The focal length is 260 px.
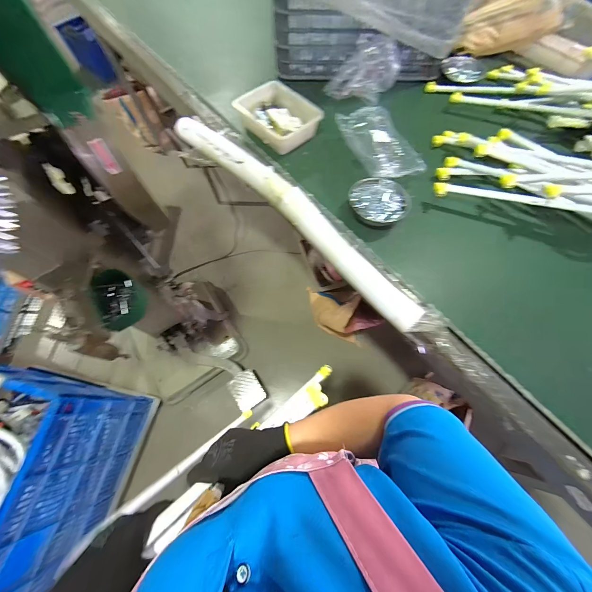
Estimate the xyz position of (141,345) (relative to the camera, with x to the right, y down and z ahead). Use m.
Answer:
(-0.860, 0.277, 1.468)

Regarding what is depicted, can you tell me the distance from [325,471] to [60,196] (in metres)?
0.91

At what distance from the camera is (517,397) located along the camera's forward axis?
0.55 m

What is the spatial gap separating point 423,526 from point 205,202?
2003mm

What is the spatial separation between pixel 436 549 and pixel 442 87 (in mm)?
1224

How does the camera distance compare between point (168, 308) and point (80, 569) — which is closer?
point (80, 569)

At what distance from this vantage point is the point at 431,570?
157 mm

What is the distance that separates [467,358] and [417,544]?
1.696 feet

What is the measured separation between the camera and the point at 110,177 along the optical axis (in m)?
0.59

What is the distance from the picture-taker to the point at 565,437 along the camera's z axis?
20.97 inches

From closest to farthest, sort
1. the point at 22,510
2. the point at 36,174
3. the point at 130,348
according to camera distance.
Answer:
the point at 36,174
the point at 22,510
the point at 130,348

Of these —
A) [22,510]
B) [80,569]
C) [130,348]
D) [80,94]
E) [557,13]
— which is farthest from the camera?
[130,348]

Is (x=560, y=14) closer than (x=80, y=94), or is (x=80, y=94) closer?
(x=80, y=94)

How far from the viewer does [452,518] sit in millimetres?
192

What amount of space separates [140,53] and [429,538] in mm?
1581

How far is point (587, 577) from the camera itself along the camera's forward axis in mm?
145

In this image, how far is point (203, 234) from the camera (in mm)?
1946

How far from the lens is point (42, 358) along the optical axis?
1577 millimetres

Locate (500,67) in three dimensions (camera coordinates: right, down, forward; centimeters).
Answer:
(76.2, -85.0, 98.3)

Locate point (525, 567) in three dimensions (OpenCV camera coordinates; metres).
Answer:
(0.132, 0.156, 0.152)

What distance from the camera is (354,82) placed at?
88.8 cm

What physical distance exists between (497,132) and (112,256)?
1279 mm

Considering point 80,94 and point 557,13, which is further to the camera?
point 557,13
